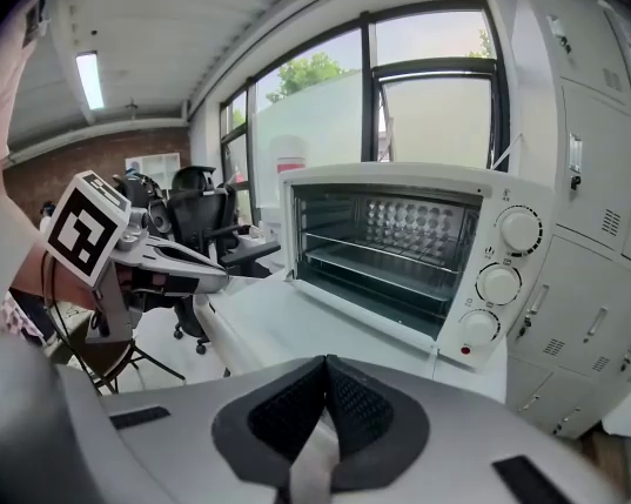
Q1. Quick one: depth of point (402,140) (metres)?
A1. 1.158 metres

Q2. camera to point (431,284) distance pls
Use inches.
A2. 10.9 inches

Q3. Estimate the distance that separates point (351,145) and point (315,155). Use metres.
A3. 0.403 metres

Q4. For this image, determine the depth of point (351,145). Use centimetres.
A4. 135.1 centimetres

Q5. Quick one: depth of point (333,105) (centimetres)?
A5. 134.0 centimetres

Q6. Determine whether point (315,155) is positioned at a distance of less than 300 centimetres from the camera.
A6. yes

